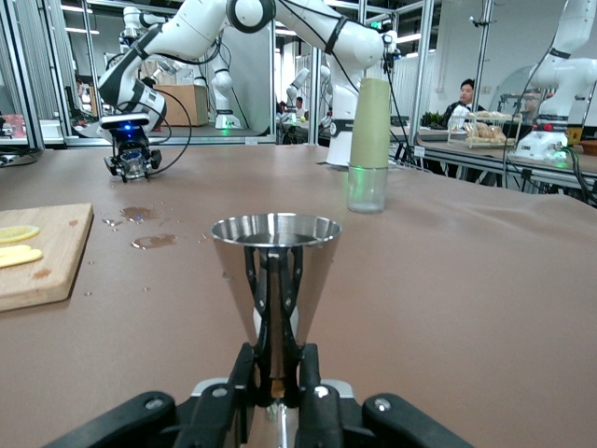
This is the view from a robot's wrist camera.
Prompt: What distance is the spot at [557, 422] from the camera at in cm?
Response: 22.7 centimetres.

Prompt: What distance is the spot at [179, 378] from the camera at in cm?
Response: 25.6 centimetres.

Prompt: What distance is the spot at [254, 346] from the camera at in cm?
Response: 12.9 centimetres.

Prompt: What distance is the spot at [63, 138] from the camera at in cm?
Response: 196.9 centimetres.

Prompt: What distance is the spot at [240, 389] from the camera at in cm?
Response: 12.4 centimetres.

